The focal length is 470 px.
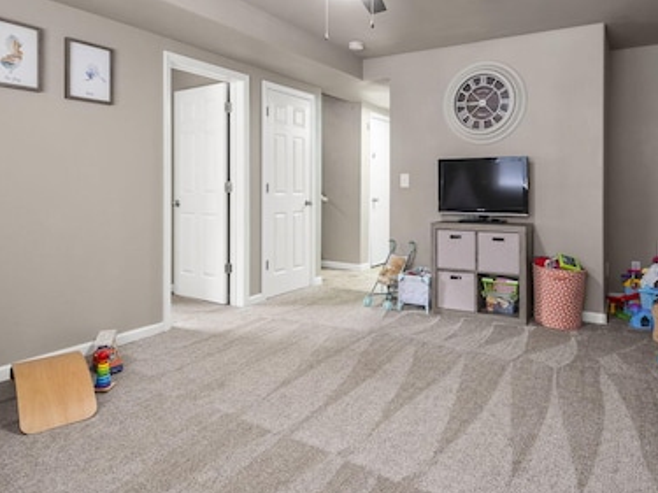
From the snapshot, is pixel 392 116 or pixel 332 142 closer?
pixel 392 116

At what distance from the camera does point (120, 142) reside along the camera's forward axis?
3324 millimetres

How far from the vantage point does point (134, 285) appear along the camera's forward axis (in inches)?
138

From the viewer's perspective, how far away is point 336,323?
3.82m

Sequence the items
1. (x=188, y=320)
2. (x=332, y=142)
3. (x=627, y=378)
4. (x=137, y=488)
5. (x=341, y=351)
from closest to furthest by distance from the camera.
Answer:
(x=137, y=488), (x=627, y=378), (x=341, y=351), (x=188, y=320), (x=332, y=142)

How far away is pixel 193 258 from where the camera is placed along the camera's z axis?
4.67 metres

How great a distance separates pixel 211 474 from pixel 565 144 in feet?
11.2

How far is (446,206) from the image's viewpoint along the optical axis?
4.14 m

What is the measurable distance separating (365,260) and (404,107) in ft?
7.69

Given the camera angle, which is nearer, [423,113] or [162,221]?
[162,221]

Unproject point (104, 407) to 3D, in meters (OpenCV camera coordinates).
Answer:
(-1.09, 0.78, 2.47)

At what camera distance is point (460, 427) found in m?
2.15

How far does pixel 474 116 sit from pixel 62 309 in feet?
11.4

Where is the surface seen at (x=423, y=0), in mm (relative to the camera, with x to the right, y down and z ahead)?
(664, -1708, 3144)

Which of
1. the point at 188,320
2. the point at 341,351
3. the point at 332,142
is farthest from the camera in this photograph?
the point at 332,142

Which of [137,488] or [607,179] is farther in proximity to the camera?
[607,179]

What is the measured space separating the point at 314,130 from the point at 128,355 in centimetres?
292

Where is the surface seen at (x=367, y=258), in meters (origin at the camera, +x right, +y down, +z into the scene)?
(0.53, 0.14, 6.25)

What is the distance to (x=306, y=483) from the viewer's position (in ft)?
5.88

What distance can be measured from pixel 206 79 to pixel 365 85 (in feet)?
5.36

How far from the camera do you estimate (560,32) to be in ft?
11.8

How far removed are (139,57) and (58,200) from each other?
3.76 ft

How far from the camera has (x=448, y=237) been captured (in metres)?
3.94
